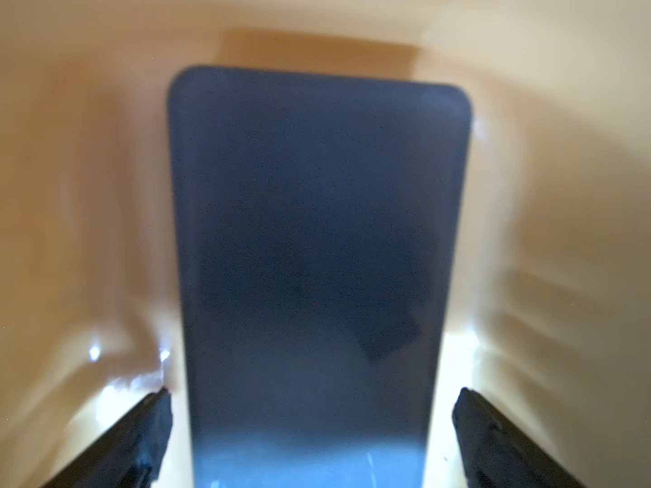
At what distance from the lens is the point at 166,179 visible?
0.087 metres

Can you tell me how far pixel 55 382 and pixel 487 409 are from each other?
132mm

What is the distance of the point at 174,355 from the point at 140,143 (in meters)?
0.065

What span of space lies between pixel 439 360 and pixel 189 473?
0.328 ft

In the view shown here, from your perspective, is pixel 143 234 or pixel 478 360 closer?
pixel 143 234

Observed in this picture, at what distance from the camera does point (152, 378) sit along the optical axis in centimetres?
10.2

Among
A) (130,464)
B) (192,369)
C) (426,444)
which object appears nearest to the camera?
(130,464)

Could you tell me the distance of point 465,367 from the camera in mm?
125

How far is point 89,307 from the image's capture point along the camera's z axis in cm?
9.3

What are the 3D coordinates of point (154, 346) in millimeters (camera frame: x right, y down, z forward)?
(-57, 32, 99)

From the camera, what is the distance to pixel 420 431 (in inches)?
4.70

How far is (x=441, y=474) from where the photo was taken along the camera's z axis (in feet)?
0.442

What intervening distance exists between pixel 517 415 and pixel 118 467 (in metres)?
0.147

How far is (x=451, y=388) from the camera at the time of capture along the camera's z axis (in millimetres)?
126

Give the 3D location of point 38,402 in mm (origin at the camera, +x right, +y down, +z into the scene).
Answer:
(-94, 48, 97)

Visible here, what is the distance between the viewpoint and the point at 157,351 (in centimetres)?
10.0

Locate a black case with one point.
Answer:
[317, 249]

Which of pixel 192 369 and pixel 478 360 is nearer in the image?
pixel 192 369
